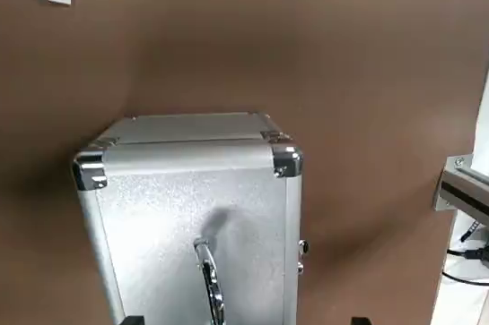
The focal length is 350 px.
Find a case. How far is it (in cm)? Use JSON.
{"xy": [190, 197], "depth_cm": 24.4}
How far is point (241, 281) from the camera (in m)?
0.280
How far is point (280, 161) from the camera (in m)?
0.246
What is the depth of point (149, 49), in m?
0.337
